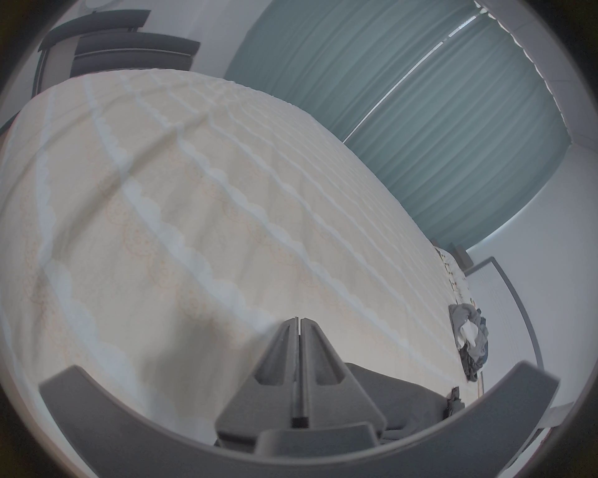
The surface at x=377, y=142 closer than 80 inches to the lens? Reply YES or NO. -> YES
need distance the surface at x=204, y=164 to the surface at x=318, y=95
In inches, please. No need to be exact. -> ~63 inches
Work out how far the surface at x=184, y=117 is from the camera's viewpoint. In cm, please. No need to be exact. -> ~17 centimetres
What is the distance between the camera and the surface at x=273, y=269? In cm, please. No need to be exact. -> ~13 centimetres
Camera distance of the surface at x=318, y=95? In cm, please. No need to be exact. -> ~115 centimetres
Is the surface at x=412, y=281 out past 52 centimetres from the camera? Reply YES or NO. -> NO
